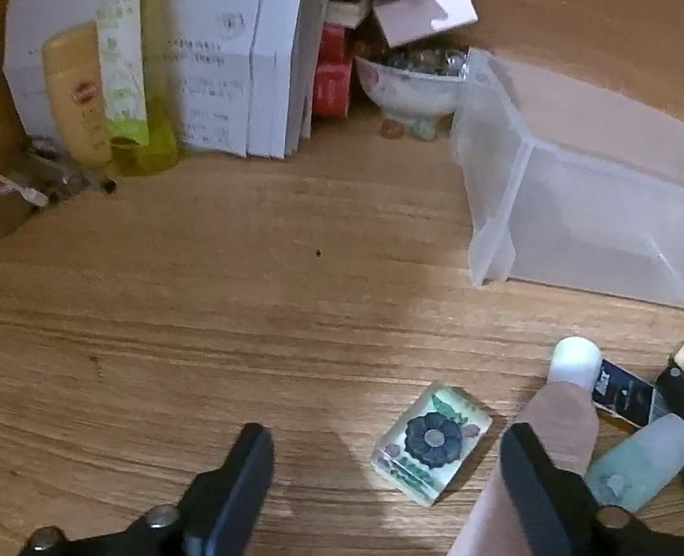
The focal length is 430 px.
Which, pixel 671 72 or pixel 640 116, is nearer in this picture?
pixel 640 116

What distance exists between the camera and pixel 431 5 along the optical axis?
27.1 cm

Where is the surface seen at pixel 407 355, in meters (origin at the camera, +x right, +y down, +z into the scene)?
(0.026, 0.031, 0.168)

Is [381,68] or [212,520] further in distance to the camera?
[381,68]

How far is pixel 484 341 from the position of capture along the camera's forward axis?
0.575ft

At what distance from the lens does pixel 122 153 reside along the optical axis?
251mm

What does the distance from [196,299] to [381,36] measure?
242 millimetres

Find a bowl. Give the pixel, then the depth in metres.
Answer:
(412,77), 0.281 metres

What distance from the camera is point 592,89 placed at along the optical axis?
258 mm

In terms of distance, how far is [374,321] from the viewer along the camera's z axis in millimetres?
181

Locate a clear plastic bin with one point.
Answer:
[619,196]

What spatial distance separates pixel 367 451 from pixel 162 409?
76 millimetres

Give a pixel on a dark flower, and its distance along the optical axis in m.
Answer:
[431, 452], 0.127 m

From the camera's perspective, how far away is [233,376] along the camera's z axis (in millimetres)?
156

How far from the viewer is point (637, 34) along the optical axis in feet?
0.998

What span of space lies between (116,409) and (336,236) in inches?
5.26

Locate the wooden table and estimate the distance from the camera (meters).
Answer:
(245,303), 0.183 meters

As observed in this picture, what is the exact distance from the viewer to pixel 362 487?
0.127 meters

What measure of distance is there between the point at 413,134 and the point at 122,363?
259mm

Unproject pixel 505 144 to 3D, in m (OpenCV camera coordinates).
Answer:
(0.069, -0.059, 0.171)

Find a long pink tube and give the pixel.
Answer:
[482,542]

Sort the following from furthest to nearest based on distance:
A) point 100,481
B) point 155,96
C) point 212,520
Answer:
point 155,96 > point 100,481 > point 212,520
